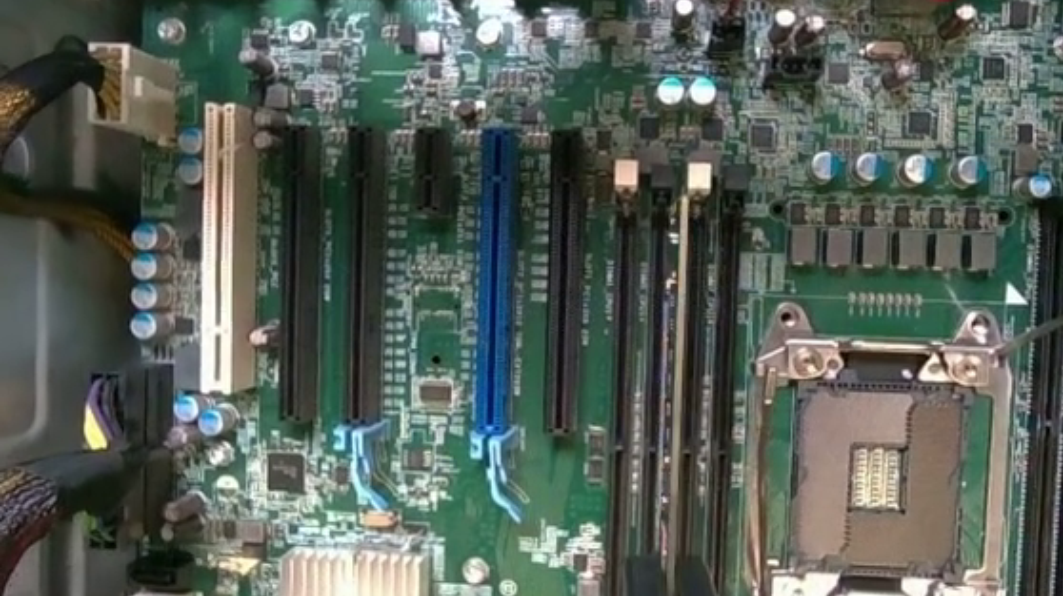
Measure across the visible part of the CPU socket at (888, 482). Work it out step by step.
Physical span ≈ 7.9 cm
Edge pixels: (745, 475), (1007, 488)
Span in the image = sqrt((1007 - 745)^2 + (488 - 475)^2) = 262 px
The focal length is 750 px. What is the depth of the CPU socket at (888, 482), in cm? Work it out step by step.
Distance from the camera = focal length * physical span / span in the image = 750 * 7.9 / 262 = 22.6 cm
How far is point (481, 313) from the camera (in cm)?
22.5
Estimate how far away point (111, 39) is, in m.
0.228
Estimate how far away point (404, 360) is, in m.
0.233
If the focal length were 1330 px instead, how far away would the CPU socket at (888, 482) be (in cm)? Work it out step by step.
Distance from the camera = focal length * physical span / span in the image = 1330 * 7.9 / 262 = 40.1 cm
